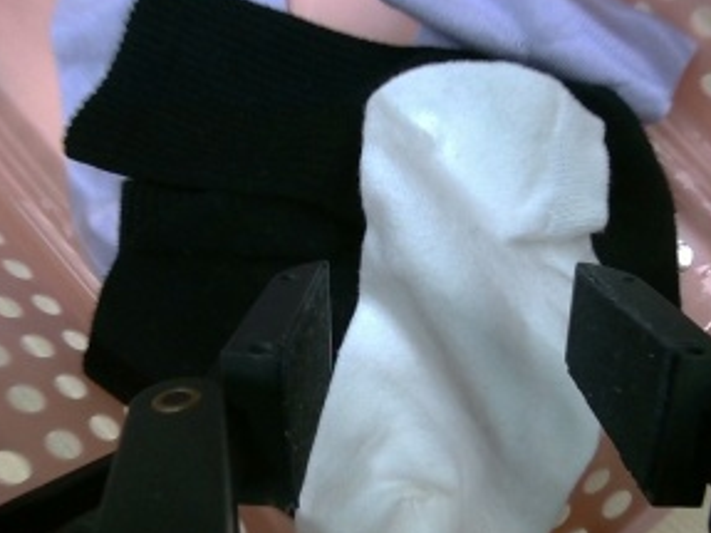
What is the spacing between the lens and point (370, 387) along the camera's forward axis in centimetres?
15.6

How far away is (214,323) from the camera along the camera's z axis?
158mm

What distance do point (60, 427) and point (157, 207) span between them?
0.212 feet

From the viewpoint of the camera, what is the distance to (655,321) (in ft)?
0.241

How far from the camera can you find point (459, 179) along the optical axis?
140mm

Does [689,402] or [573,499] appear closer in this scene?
[689,402]

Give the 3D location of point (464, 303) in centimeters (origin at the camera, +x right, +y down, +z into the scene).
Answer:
(2.6, 0.9, 12.8)

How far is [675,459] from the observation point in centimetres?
6.8

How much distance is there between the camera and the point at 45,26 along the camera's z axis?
20.4 cm

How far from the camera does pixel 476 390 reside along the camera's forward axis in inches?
5.05

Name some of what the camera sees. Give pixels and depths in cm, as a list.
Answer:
- white sock (476,281): 12.9 cm
- black sock (216,197): 16.2 cm

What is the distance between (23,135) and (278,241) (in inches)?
4.47

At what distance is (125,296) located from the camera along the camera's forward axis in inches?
6.20

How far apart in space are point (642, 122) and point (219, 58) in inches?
5.28

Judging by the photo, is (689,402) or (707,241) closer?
(689,402)

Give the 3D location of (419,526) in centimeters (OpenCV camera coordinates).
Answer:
(2.0, 8.0, 16.4)

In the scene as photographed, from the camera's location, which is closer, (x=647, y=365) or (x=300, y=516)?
(x=647, y=365)
